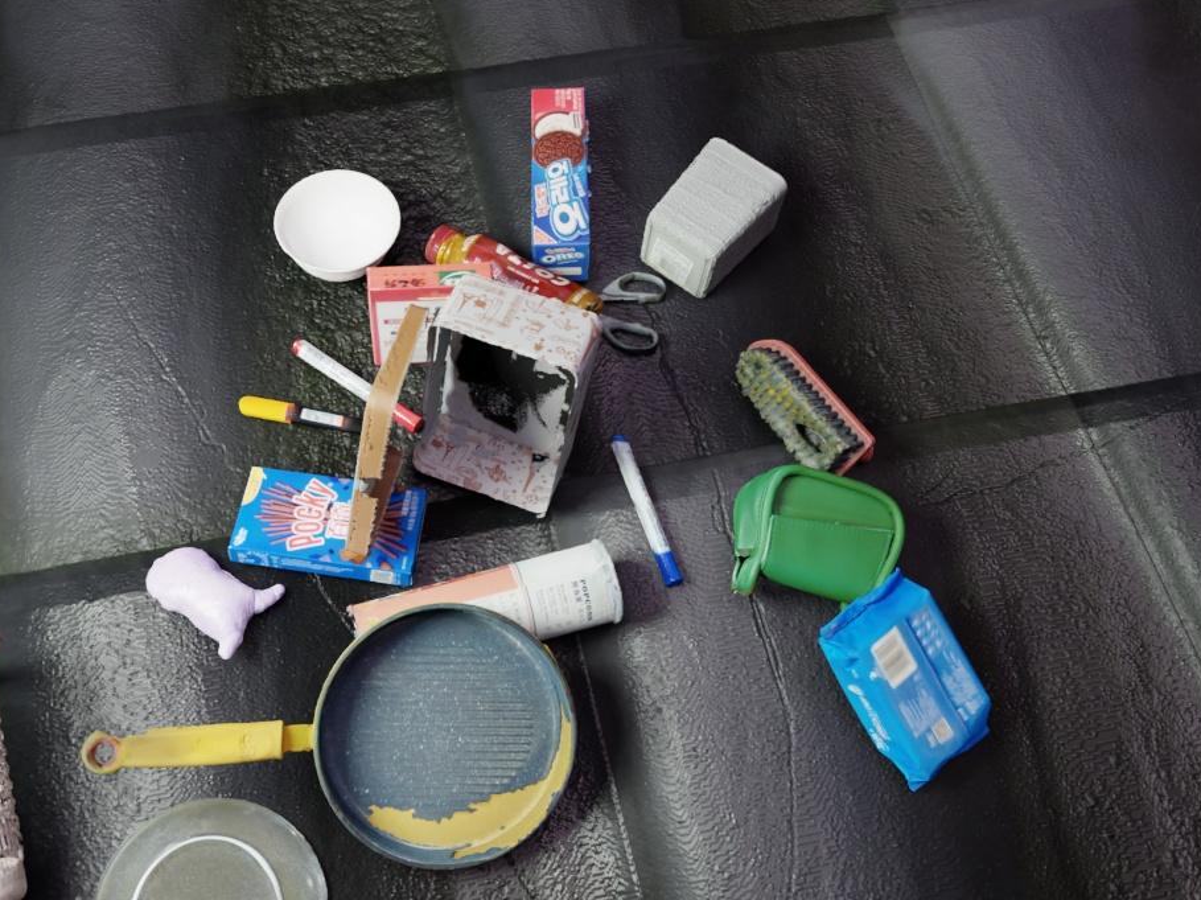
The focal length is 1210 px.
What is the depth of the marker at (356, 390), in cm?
111.8
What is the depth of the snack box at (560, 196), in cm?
120.0
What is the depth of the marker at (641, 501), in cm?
106.3
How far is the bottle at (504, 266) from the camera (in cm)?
114.0
